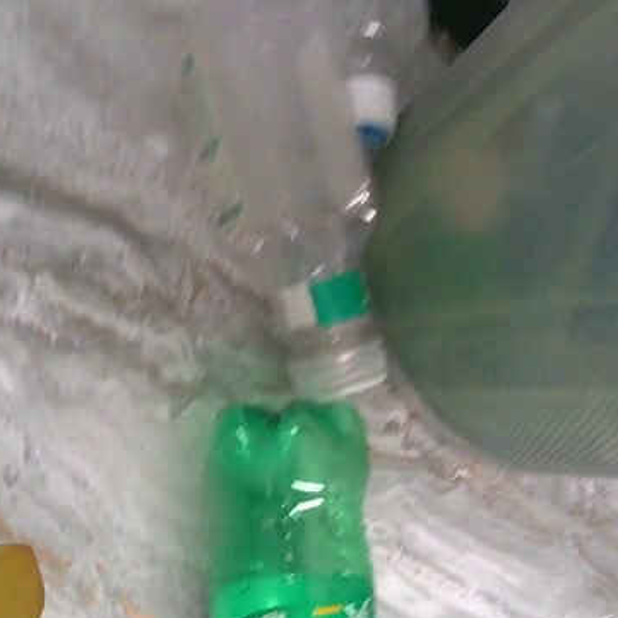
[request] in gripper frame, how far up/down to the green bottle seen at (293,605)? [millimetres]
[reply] 106 millimetres down
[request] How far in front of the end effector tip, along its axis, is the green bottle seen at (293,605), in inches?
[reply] 3.6 inches
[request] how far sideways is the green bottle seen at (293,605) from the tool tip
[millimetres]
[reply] 13 millimetres to the left
